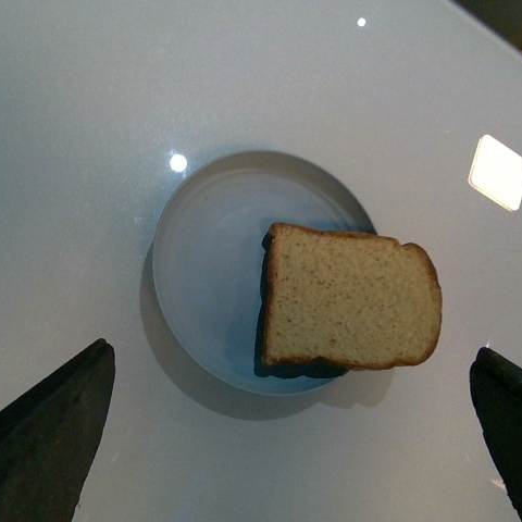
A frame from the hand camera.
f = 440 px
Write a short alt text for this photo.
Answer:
A slice of bread hangs over the edge of a round plate on a shiny pale surface.
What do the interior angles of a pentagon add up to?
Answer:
The interior angles of a simple pentagon add up to 540 degrees.
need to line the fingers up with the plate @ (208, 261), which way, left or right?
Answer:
left
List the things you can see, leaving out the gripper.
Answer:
Bread slice, round plate, glossy pale surface
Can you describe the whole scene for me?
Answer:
A slice of bread with a brown crust rests partly on a plain round plate and sticks out past its rim. The plate sits on a glossy pale surface that shows bright light reflections. Dark gripper fingers reach in from the lower left and the right edge.
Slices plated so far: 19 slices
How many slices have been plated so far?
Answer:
So far, 19 slices have been plated.
